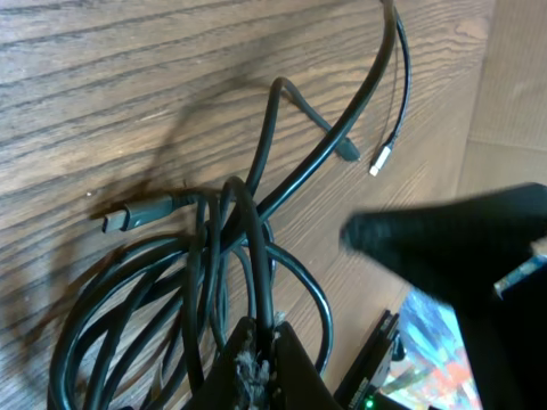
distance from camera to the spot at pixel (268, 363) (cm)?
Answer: about 7.9 cm
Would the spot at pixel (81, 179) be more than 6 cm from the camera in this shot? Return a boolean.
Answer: true
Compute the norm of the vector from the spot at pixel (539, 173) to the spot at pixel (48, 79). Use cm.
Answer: about 85.0 cm
